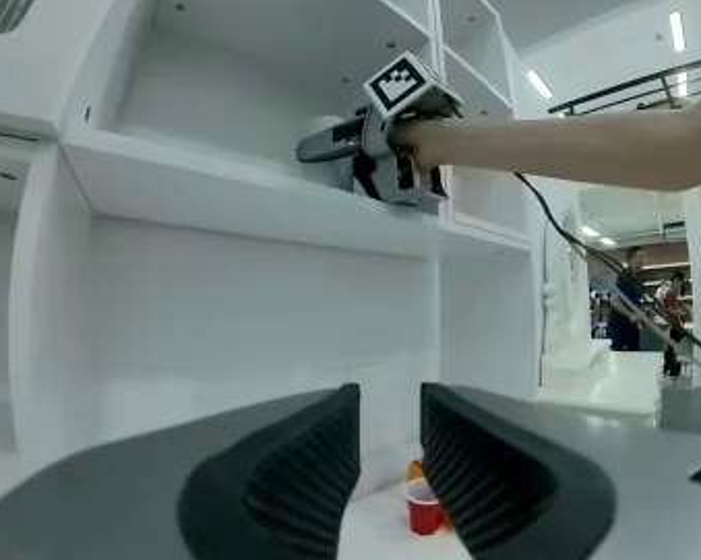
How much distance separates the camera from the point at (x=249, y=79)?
Roughly 46.9 cm.
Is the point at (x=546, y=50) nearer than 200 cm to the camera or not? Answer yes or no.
No.
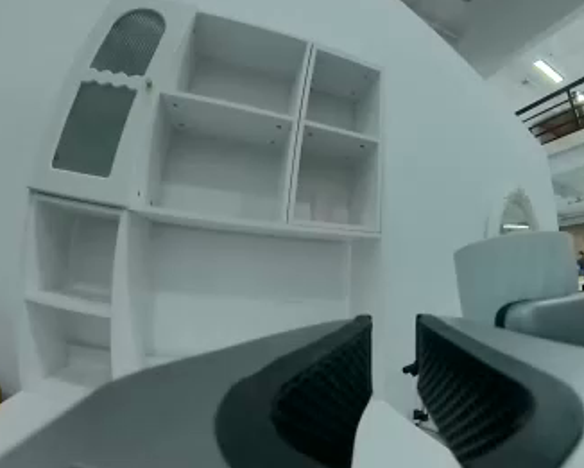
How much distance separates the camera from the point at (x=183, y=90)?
Roughly 89.7 cm.
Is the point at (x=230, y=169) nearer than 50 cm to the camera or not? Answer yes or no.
No.
